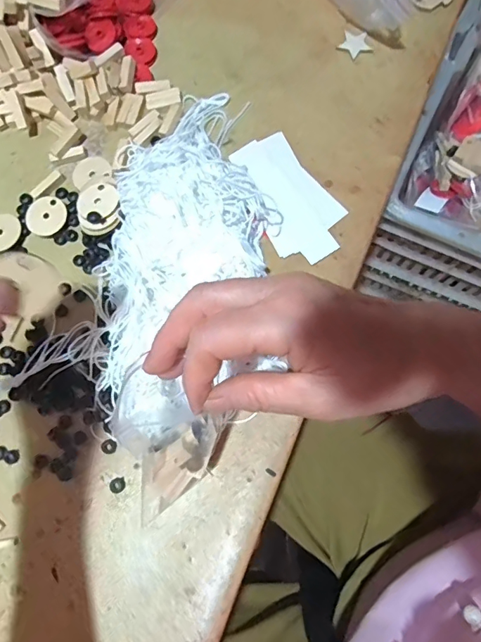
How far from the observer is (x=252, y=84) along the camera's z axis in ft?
1.305

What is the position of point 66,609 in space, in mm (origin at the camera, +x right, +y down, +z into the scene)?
(-116, 193, 303)

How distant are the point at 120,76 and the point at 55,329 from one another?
8.86 inches

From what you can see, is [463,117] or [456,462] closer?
[456,462]

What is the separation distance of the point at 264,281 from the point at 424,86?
28.1 centimetres

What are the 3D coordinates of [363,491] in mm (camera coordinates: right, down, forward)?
(116, 160, 428)

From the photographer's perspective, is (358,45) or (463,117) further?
(463,117)

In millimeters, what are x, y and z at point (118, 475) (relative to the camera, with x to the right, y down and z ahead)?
(-87, 110, 324)

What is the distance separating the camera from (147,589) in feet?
0.991

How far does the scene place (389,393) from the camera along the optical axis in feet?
0.659

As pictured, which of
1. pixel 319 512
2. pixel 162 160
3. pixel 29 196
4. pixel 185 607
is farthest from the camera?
pixel 319 512

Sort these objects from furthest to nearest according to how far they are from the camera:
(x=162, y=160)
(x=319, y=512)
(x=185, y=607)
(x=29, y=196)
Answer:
(x=319, y=512), (x=29, y=196), (x=162, y=160), (x=185, y=607)

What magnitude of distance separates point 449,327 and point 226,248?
167 mm

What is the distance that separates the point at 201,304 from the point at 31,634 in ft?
0.856

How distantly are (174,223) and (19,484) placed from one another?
8.63 inches

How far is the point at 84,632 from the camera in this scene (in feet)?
0.983

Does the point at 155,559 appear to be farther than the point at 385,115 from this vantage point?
No

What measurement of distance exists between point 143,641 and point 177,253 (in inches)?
10.21

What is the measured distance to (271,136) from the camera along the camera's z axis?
0.381 metres

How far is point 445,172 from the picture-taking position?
474mm

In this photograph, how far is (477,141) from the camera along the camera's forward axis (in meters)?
0.472

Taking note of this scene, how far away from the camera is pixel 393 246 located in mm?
527

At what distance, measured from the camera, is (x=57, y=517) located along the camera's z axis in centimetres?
32.1
